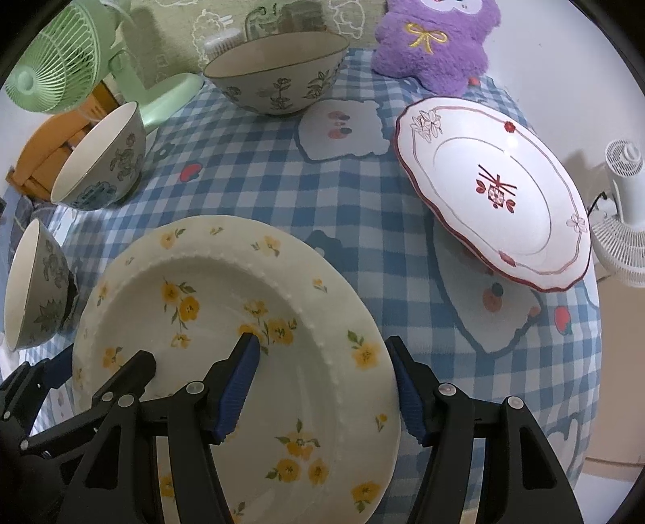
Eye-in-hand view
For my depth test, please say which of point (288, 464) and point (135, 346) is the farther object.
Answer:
point (135, 346)
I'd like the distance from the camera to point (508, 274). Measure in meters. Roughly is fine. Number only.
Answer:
0.10
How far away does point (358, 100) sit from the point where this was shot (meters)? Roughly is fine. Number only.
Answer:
0.20
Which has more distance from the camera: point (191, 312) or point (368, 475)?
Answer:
point (191, 312)
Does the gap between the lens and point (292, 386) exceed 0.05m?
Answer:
Yep.
